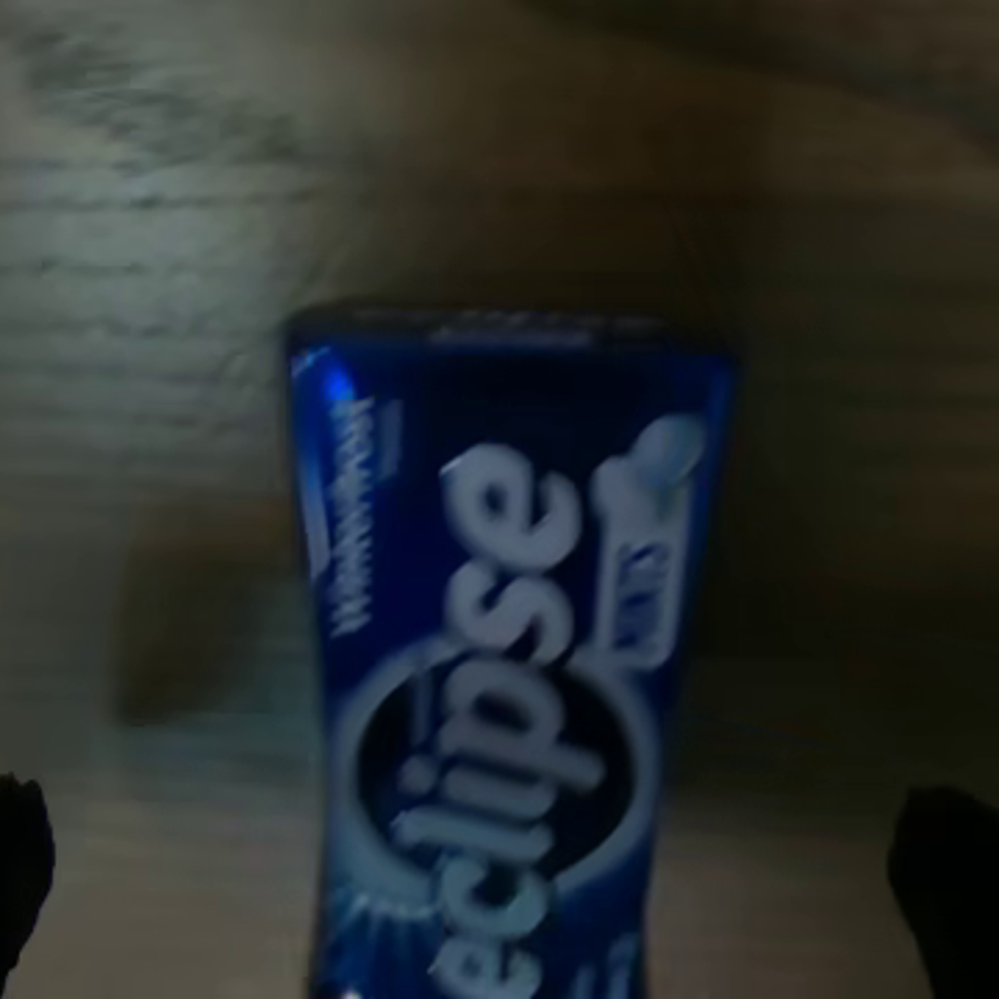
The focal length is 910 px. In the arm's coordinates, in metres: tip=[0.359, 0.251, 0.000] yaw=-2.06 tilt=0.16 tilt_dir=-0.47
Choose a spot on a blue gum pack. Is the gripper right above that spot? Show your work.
Blue gum pack: at (500, 639)
Spot straight below the gripper: (483, 787)
Error right in the picture ≈ 0.002 m
Error up in the picture ≈ 0.026 m
Picture right, in the arm's axes = (cos(yaw), sin(yaw)) = (cos(-2.06), sin(-2.06)) = (-0.470, -0.883)
Picture up, in the arm's axes = (-sin(yaw), cos(yaw)) = (0.883, -0.470)
Move = error right * picture right + error up * picture up = 0.002 * (-0.470, -0.883) + 0.026 * (0.883, -0.470) = (0.022, -0.014) m
Target = tip + move = (0.359, 0.251) + (0.022, -0.014) = (0.381, 0.237) m
Distance to move = sqrt(0.022^2 + (-0.014)^2) = 0.026 m
Lined up (within 0.02 m)? 0.026 >= 0.02, so no
